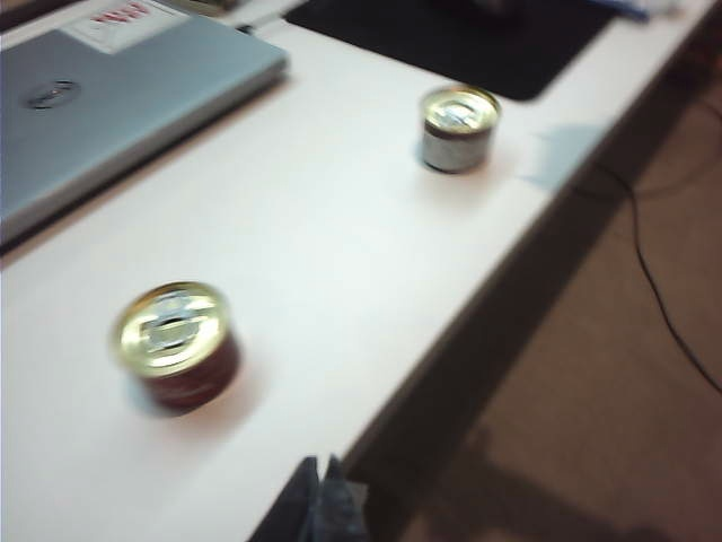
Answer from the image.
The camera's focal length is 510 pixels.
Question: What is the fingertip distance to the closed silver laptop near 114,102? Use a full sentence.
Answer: From the fingertips, the distance to the closed silver laptop near 114,102 comes to 395 mm.

